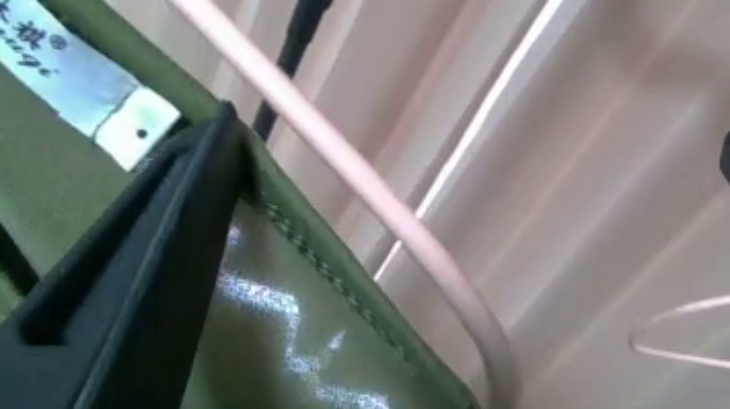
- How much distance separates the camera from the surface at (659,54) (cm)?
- 58.6 cm.
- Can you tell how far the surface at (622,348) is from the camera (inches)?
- 30.4 in.
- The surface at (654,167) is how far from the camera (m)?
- 0.638 m.
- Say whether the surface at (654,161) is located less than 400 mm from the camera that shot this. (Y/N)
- N.
